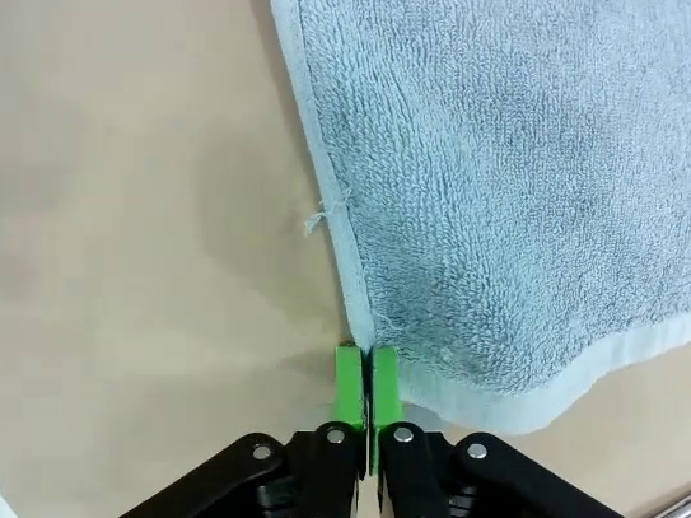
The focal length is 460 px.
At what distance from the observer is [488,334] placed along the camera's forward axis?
156 millimetres

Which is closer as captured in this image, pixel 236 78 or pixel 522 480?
pixel 522 480

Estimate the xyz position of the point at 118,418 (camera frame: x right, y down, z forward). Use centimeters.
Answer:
(-8.9, 6.2, 15.8)

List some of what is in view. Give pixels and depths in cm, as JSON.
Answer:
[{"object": "towel", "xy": [526, 168], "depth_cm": 13.7}]

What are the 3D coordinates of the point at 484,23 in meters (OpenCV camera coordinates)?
(0.040, -0.069, 0.118)

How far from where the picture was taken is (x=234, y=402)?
6.31 inches

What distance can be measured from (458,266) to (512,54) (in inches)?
2.73

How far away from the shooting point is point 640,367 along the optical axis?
186 mm

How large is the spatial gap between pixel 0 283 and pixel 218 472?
0.357 ft

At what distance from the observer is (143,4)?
0.104 metres

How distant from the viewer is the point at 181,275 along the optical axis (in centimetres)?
13.8

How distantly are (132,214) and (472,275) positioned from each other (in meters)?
0.109

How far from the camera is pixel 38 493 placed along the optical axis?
17.2cm

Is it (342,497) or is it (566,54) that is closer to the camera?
(342,497)

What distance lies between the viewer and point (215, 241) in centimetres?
13.5

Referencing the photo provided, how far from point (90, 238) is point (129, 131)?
1.43 inches

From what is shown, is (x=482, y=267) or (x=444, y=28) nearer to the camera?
(x=444, y=28)

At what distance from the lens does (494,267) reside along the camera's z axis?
0.485 ft
